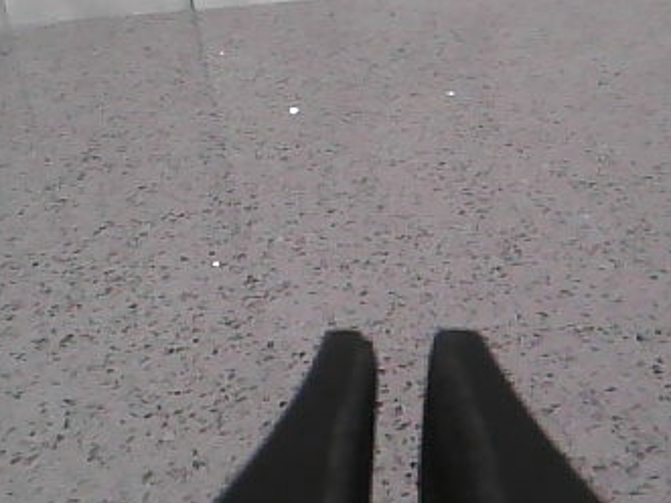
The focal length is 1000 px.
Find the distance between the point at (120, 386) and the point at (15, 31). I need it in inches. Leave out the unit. 16.8
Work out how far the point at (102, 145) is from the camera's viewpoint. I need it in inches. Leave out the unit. 17.9
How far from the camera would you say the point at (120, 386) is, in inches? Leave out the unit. 11.5
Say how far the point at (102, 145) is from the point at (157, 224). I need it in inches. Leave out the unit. 3.8
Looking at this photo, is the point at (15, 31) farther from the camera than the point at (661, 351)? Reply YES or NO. YES
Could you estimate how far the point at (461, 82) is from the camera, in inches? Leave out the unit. 18.4
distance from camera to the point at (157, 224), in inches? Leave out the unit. 14.8
